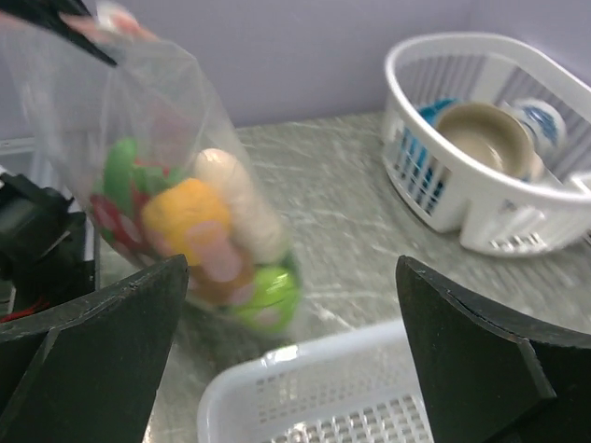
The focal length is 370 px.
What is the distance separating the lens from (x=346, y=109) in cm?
78.0

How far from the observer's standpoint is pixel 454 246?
1.790ft

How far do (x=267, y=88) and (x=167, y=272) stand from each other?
0.611 meters

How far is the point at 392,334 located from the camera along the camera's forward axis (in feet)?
1.101

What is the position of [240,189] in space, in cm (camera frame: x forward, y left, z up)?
(28.8, 4.3, 2.5)

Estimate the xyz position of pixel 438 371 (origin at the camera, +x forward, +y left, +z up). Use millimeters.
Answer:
(102, -40, -42)

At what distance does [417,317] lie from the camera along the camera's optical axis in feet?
0.399

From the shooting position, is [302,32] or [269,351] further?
[302,32]

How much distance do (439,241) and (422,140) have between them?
163 millimetres

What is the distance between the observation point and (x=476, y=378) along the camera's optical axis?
0.261ft

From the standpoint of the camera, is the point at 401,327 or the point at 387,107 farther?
the point at 387,107

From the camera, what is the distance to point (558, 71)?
0.593m

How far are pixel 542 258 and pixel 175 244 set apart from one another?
53.8 cm

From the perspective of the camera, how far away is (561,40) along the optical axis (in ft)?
1.936

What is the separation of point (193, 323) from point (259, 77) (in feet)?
1.454

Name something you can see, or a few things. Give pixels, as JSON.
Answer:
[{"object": "zip-top bag", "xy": [156, 109]}]

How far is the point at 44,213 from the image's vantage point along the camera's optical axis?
1.191 ft

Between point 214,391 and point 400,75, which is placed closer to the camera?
point 214,391
